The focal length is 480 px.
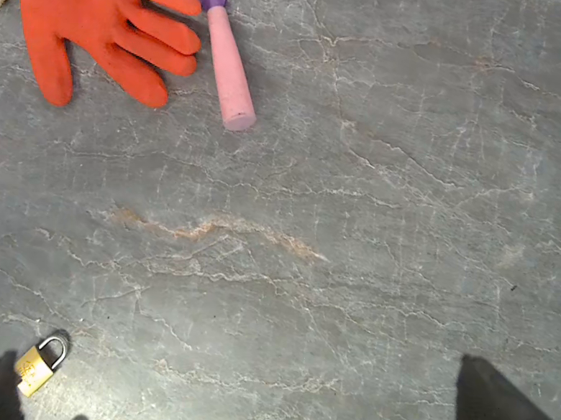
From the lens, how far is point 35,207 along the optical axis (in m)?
0.383

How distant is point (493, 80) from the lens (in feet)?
1.346

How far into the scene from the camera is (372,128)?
402mm

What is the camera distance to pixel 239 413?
389 mm

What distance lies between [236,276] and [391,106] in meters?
0.180

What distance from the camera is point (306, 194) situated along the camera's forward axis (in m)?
0.397

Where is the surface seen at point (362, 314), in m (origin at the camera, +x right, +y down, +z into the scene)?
(0.061, 0.070, 0.397)

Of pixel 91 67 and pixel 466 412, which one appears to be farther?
pixel 91 67

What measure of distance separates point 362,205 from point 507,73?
0.162 metres

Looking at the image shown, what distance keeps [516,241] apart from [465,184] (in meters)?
0.054

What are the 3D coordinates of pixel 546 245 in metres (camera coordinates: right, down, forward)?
(0.204, 0.021, 0.409)

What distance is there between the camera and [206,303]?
1.279 feet

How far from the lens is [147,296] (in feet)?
1.269

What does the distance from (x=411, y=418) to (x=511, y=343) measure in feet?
0.300

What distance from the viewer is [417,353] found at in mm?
400

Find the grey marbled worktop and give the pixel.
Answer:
(434,181)
